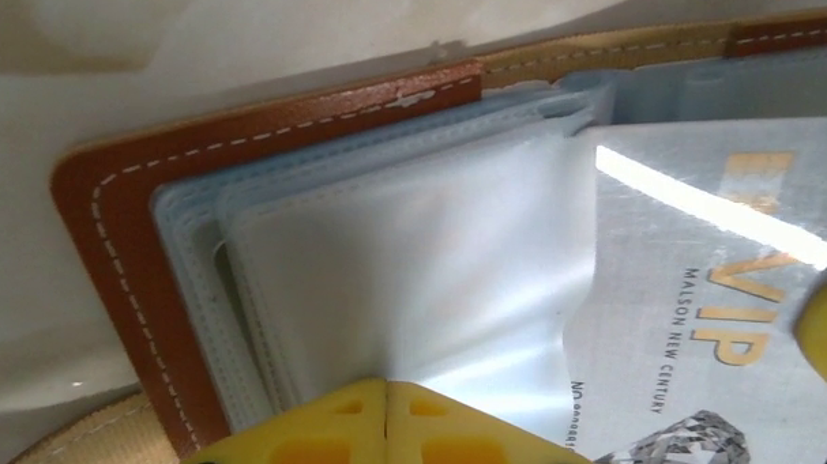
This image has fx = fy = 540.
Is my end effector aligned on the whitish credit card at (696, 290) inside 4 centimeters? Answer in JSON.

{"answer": false}

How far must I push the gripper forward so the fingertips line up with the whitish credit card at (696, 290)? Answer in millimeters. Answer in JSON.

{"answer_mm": 6}

